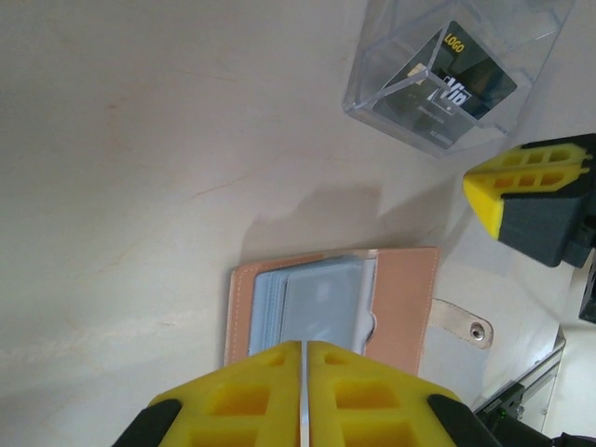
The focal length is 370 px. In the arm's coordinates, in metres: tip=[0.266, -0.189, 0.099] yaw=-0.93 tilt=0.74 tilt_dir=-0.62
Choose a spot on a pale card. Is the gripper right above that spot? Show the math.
Pale card: pixel (480, 82)
Where the gripper would land: (175, 270)
Offset right in the image ≈ 0.170 m
Offset up in the image ≈ 0.083 m
Image right, in the arm's axes = (cos(yaw), sin(yaw)) = (cos(-0.93), sin(-0.93)) = (0.598, -0.802)
Image up, in the arm's axes = (-sin(yaw), cos(yaw)) = (0.802, 0.598)
Move = offset right × image right + offset up × image up = 0.170 × (0.598, -0.802) + 0.083 × (0.802, 0.598) = (0.168, -0.087) m
Goal = tip + move = (0.266, -0.189) + (0.168, -0.087) = (0.434, -0.276) m
Length of the move = √(0.168² + (-0.087)²) = 0.189 m
Lined up (within 0.02 m)? 0.189 ≥ 0.02, so no
